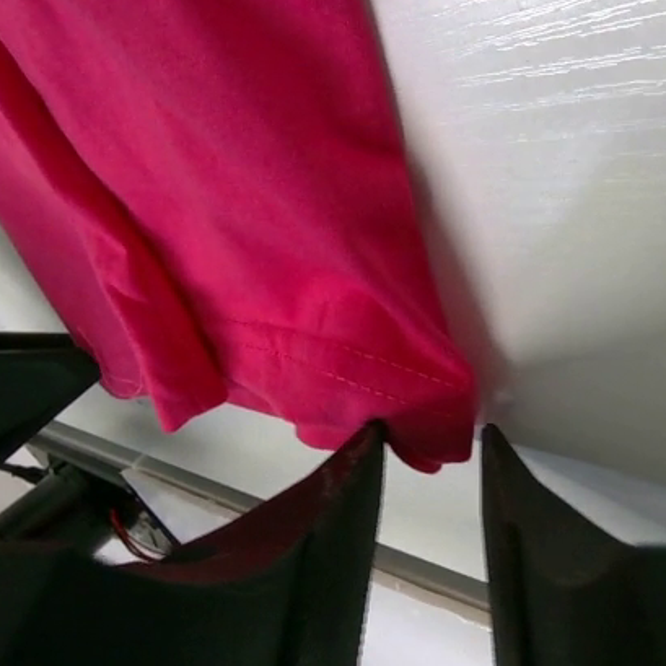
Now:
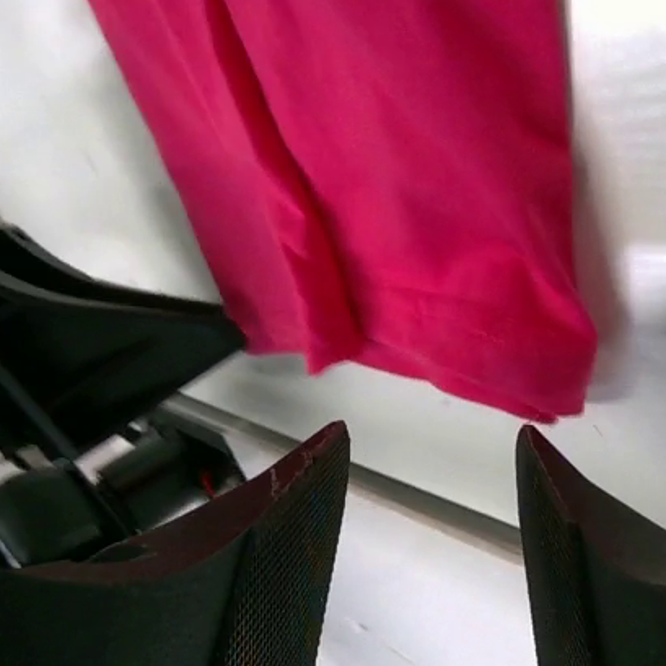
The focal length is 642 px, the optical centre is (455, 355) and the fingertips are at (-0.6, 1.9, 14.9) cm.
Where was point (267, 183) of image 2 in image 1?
[76, 215]
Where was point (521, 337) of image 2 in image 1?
[386, 380]
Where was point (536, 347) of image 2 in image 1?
[405, 390]
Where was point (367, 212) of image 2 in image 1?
[194, 241]
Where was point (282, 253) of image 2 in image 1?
[108, 294]
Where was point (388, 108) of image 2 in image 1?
[175, 125]
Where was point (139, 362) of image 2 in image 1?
out of view
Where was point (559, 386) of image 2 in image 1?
[441, 430]
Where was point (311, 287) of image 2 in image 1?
[147, 331]
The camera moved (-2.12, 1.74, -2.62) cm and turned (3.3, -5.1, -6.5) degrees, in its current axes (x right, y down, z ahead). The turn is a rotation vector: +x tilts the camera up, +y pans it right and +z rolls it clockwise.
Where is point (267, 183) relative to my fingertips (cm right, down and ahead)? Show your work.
Same point in image 1: (76, 215)
Lens distortion: small
With the camera's turn undone = (76, 215) rotated by (-3.3, 5.1, 6.5) degrees = (168, 222)
Shift in x = 168 − 267 = -99 px
Pixels from centre = 168 − 455 = -287 px
Depth = (focal length × move right − pixels from centre × move ahead) ÷ shift = (642 × (-2.12) − (-287) × (-2.62)) ÷ (-99) = (-1361.04 − 751.94) ÷ (-99) = -2112.98 ÷ (-99) = 21.3 cm
Right of the camera = (x − centre x) × depth ÷ focal length = (267 − 455) × 21.3 ÷ 642 = -6.2 cm
Down from the camera = (y − centre y) × depth ÷ focal length = (183 − 355) × 21.3 ÷ 642 = -5.7 cm
Offset = (right, down, depth) − fingertips = (-6.2, -5.7, 21.3) − (-0.6, 1.9, 14.9) = (-5.6, -7.6, 6.4) cm
Would the fingertips close on that exact spot? no
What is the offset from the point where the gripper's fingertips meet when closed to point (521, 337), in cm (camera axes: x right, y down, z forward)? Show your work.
Same point in image 1: (386, 380)
Lens distortion: small
With the camera's turn undone = (386, 380) rotated by (-3.3, 5.1, 6.5) degrees = (439, 412)
Shift in x = 439 − 521 = -82 px
Pixels from centre = 439 − 455 = -16 px
Depth = (focal length × move right − pixels from centre × move ahead) ÷ shift = (642 × (-2.12) − (-16) × (-2.62)) ÷ (-82) = (-1361.04 − 41.92) ÷ (-82) = -1402.96 ÷ (-82) = 17.1 cm
Right of the camera = (x − centre x) × depth ÷ focal length = (521 − 455) × 17.1 ÷ 642 = 1.8 cm
Down from the camera = (y − centre y) × depth ÷ focal length = (337 − 355) × 17.1 ÷ 642 = -0.5 cm
Offset = (right, down, depth) − fingertips = (1.8, -0.5, 17.1) − (-0.6, 1.9, 14.9) = (2.4, -2.4, 2.2) cm
Would the fingertips close on that exact spot? no
